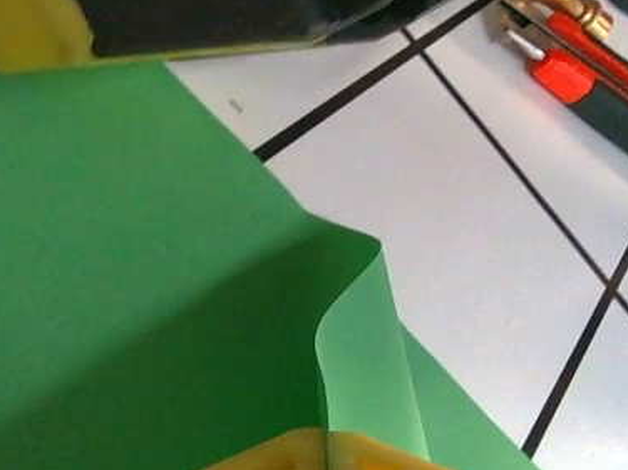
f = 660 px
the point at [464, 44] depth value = 0.225 metres.
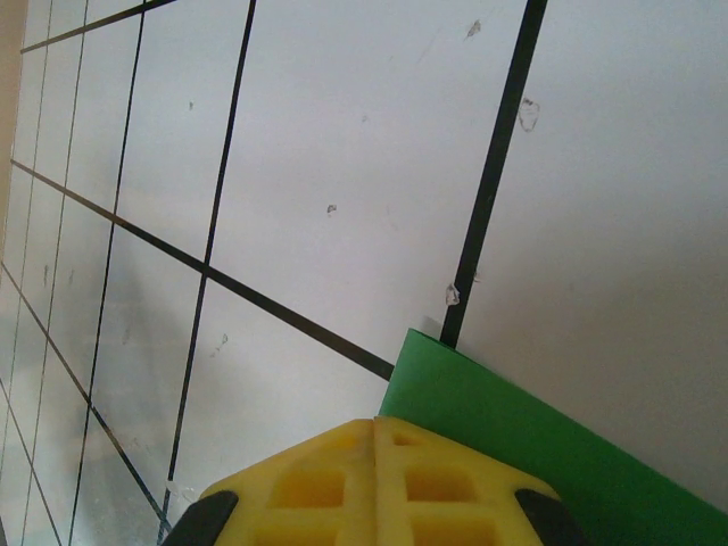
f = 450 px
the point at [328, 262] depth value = 0.114 metres.
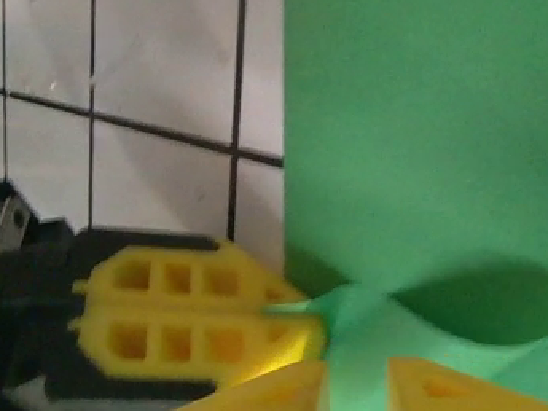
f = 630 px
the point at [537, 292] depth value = 0.134 metres.
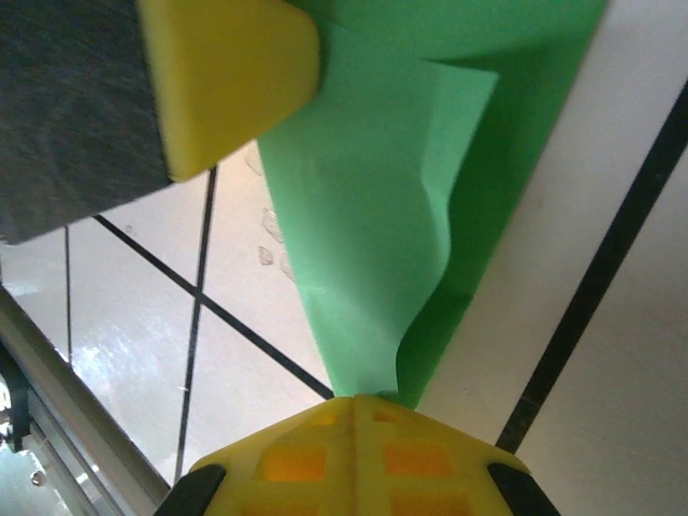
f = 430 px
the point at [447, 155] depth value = 0.077 metres.
